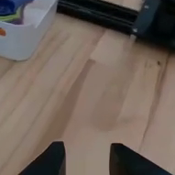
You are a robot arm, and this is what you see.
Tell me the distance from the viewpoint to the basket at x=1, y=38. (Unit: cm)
~51.1 cm
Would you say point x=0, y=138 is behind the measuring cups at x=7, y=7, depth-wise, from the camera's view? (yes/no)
no
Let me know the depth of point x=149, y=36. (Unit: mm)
~628 mm
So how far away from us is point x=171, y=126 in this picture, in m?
~0.483 m
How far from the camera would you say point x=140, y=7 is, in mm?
~738 mm
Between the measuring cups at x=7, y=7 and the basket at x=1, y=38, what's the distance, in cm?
~6.6 cm
